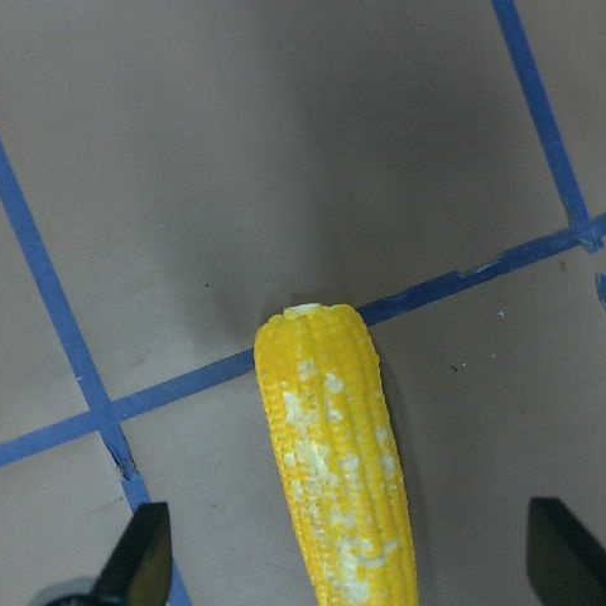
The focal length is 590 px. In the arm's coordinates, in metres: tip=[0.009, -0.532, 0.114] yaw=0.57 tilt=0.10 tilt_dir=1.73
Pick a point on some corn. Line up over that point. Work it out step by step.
Corn: at (333, 442)
Spot straight below the gripper: (326, 451)
Gap right in the image ≈ 0.003 m
Gap up in the image ≈ 0.003 m
Image right, in the arm's axes = (cos(yaw), sin(yaw)) = (cos(0.57), sin(0.57)) = (0.842, 0.540)
Image up, in the arm's axes = (-sin(yaw), cos(yaw)) = (-0.540, 0.842)
Move = gap right * image right + gap up * image up = 0.003 * (0.842, 0.540) + 0.003 * (-0.540, 0.842) = (0.001, 0.004) m
Target = tip + move = (0.009, -0.532) + (0.001, 0.004) = (0.010, -0.528) m
Length of the move = sqrt(0.001^2 + 0.004^2) = 0.004 m
Lined up before the move (within 0.02 m)? 0.004 < 0.02, so yes
